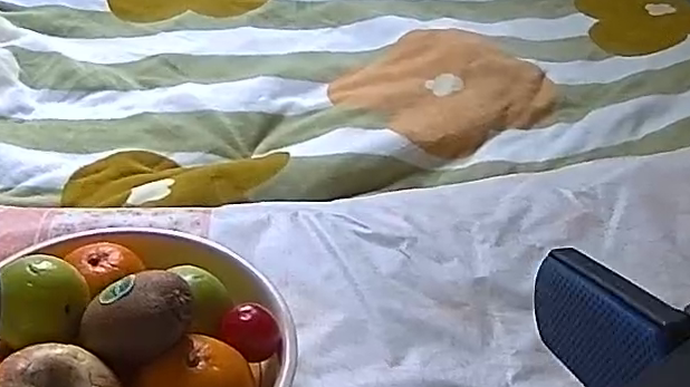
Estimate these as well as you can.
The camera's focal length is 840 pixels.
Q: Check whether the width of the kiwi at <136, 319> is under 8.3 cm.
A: Yes
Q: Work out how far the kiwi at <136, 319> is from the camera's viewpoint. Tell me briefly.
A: The distance from the camera to the kiwi at <136, 319> is 37.9 cm.
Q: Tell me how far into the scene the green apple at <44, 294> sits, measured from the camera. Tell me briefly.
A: From the lens, the green apple at <44, 294> is about 39.8 cm away.
